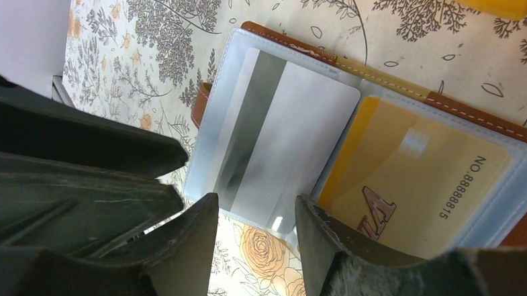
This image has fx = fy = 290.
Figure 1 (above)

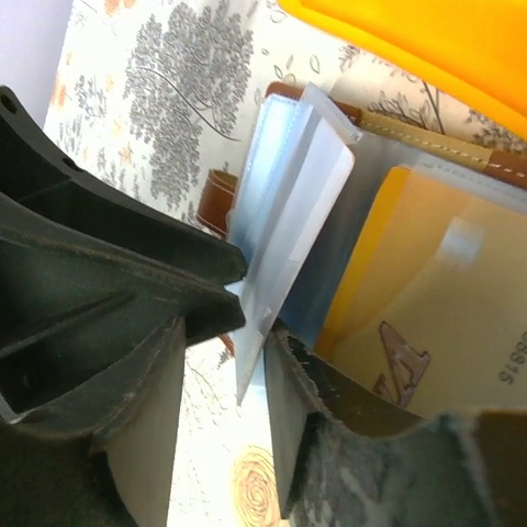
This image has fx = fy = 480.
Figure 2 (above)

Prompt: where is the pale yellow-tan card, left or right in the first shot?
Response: Right

